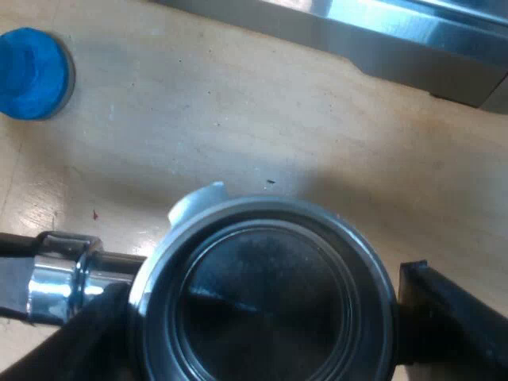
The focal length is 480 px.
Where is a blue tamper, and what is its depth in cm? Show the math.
Location: (32, 73)
Opposite edges: (37, 29), (37, 120)
Size in pixels = 120 - 29 = 91 px
Real size ≈ 4.9 cm
Distance from the camera = focal length * real size / size in pixels = 480 * 4.9 / 91 = 25.8 cm
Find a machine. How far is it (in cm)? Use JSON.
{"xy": [381, 36], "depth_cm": 20.3}
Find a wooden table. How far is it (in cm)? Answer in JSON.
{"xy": [238, 118], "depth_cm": 26.3}
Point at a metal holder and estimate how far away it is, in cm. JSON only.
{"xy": [271, 317], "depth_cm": 11.7}
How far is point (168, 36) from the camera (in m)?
0.269
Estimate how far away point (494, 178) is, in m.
0.242
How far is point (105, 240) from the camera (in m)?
0.274
